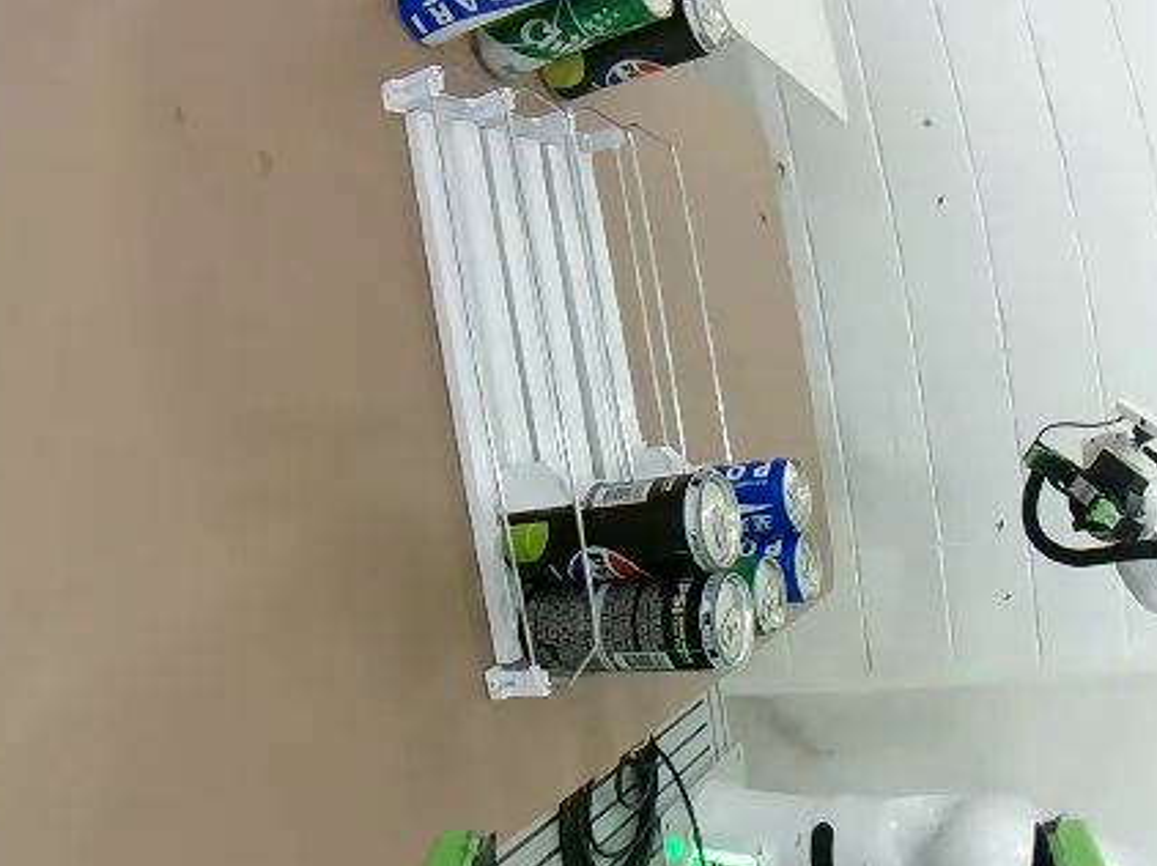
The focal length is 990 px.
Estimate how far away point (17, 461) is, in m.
0.338
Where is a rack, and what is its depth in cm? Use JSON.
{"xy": [514, 168], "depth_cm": 64.6}
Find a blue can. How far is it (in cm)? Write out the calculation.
Pixel: (774, 494)
Edge pixels: (762, 462), (773, 535)
Size in pixels = √((773 − 762)² + (535 − 462)²) = 74 px
Physical size ≈ 5.1 cm
Depth = focal length × physical size / size in pixels = 990 × 5.1 / 74 = 68.2 cm
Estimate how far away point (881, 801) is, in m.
1.050
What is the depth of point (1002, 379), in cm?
190.1
